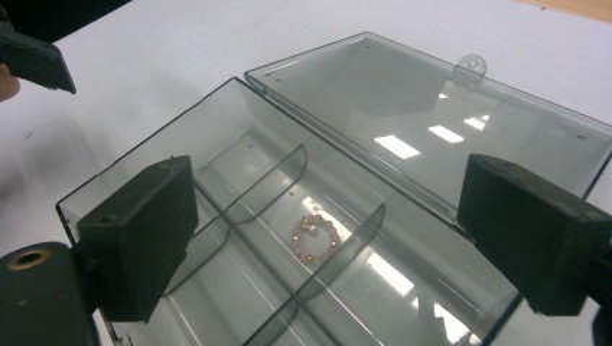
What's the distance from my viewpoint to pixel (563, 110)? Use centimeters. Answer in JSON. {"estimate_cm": 19.0}
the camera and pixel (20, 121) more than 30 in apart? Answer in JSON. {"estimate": false}
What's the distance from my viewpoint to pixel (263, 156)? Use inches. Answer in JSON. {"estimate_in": 8.4}
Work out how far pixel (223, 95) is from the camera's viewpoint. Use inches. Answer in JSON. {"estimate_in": 7.7}
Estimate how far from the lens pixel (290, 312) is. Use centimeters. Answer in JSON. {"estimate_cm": 15.0}
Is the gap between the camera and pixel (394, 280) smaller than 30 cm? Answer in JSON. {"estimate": true}
